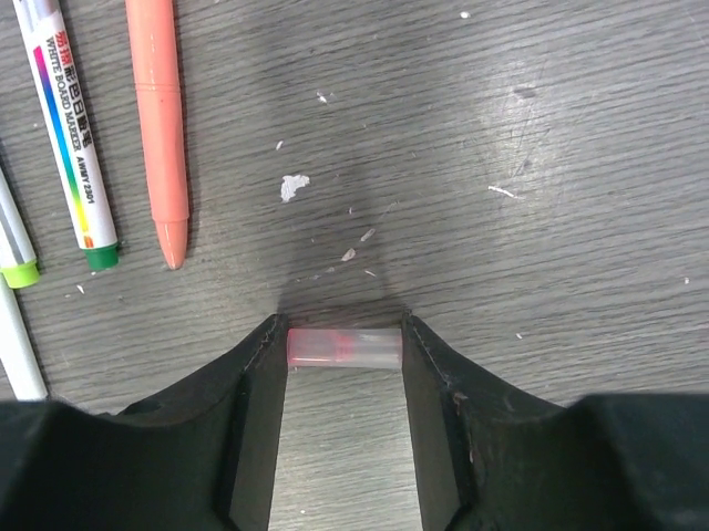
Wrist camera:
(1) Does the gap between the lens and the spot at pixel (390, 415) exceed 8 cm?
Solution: yes
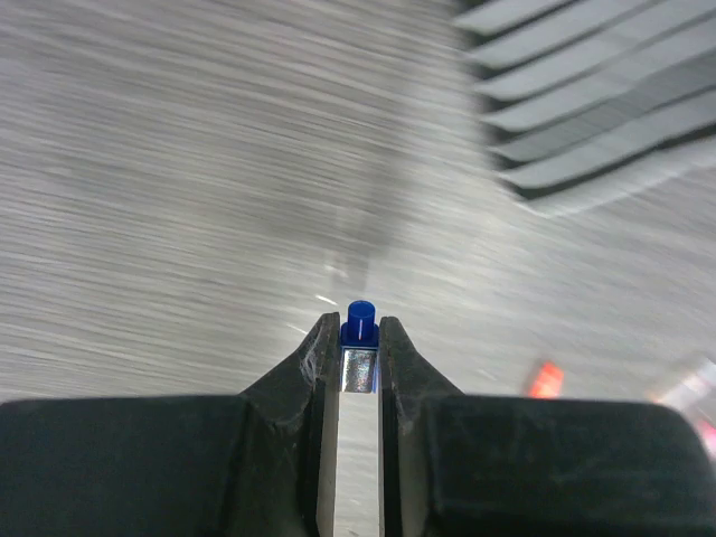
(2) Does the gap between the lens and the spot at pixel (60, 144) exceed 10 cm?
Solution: yes
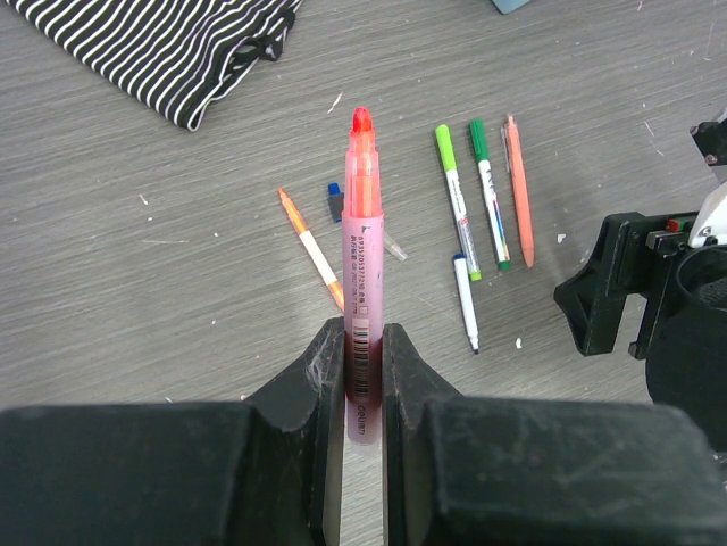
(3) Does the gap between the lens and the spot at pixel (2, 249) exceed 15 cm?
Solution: yes
